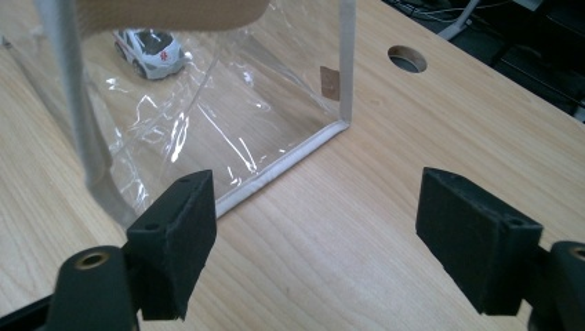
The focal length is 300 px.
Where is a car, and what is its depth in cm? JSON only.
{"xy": [149, 48], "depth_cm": 25.0}
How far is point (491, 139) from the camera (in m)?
0.30
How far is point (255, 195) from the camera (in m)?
0.23
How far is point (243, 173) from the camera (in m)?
0.23
